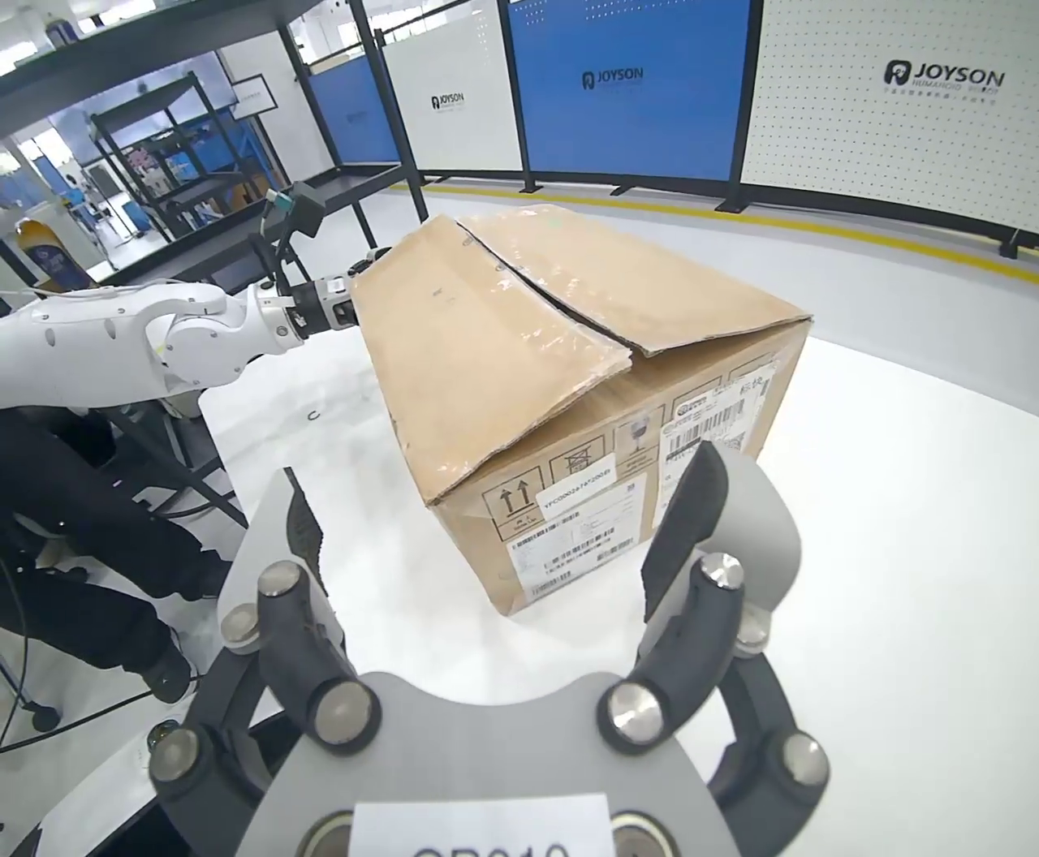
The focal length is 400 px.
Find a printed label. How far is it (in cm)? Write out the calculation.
Pixel: (575, 543)
Edge pixels: (516, 573), (643, 506)
Span in the image = sqrt((643 - 516)**2 + (573 - 506)**2) = 144 px
Actual span ~ 9.9 cm
Distance = focal length * actual span / span in the image = 400 * 9.9 / 144 = 27.5 cm
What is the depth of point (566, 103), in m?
2.31
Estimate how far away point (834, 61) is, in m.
1.41
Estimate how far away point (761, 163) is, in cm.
185.1
